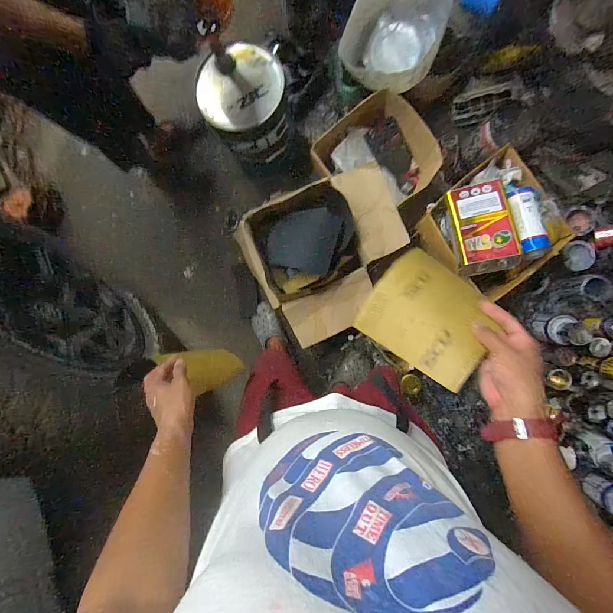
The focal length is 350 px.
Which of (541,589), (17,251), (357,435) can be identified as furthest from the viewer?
(17,251)

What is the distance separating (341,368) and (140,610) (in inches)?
42.87

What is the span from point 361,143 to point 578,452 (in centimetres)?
137.6

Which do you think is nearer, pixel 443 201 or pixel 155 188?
pixel 443 201

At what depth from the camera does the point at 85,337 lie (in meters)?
1.005

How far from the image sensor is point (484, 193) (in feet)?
3.337

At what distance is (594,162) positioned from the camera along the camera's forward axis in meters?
1.077

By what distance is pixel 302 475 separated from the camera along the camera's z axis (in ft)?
1.087

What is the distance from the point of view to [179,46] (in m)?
0.716

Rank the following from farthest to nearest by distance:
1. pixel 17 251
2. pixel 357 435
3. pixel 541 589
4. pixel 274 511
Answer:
pixel 17 251
pixel 357 435
pixel 274 511
pixel 541 589

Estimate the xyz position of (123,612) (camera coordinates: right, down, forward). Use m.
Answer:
(-0.167, 0.279, 0.315)

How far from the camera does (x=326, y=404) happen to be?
23.90 inches

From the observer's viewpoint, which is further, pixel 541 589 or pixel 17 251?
pixel 17 251

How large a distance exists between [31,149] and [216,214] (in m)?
0.877

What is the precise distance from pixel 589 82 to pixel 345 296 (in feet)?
3.132

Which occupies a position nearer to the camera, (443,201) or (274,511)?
(274,511)

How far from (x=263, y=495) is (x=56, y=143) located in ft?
5.833

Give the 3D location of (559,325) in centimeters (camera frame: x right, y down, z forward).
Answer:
(85.3, 6.5, 116.3)

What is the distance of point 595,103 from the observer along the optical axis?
1.020m

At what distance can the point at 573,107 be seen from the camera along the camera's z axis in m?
1.067

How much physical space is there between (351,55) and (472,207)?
0.666 metres

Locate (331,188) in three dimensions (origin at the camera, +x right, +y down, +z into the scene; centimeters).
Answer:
(8.7, -41.0, 120.2)

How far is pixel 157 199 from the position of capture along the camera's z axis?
1476mm
